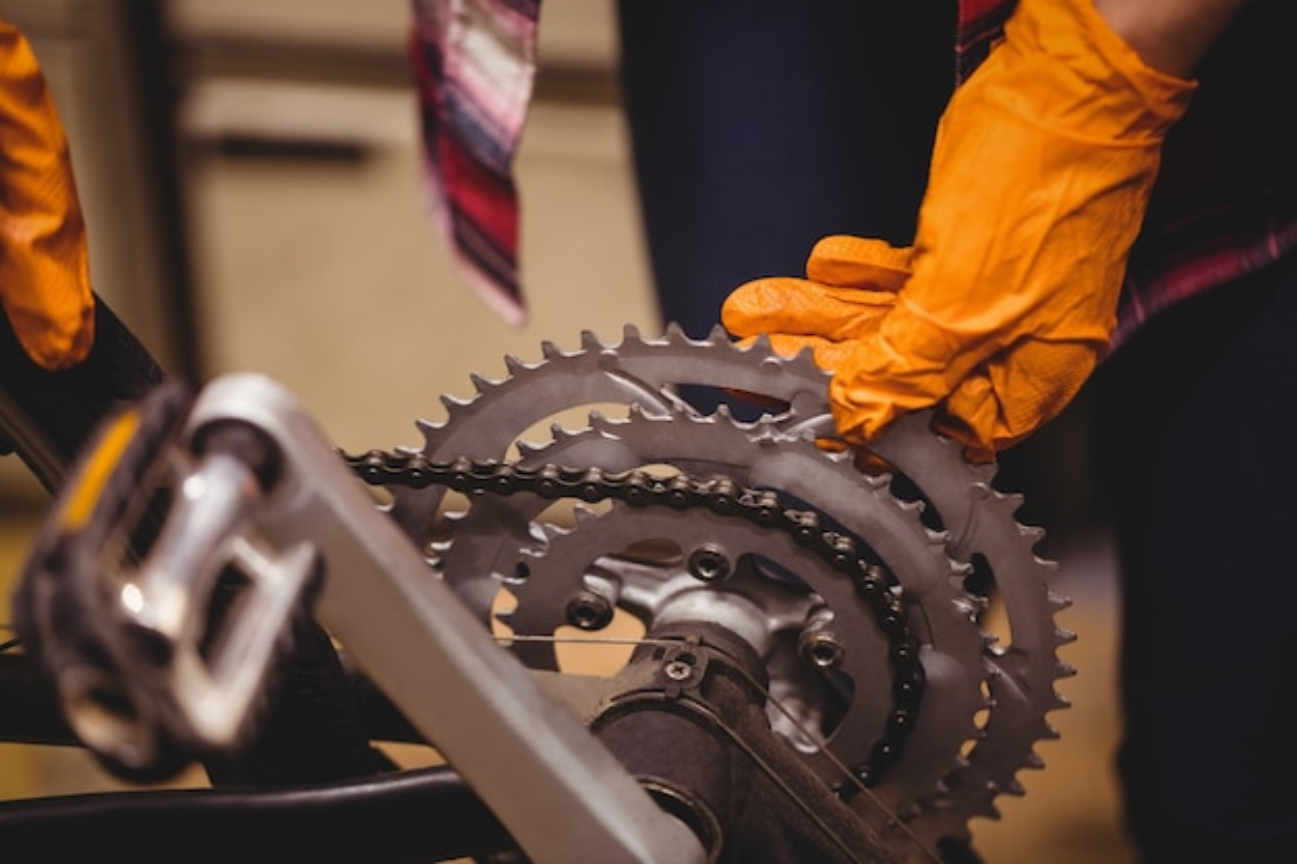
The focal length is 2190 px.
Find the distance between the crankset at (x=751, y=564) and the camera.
The depth of the crankset at (x=751, y=564) is 23.8 in.
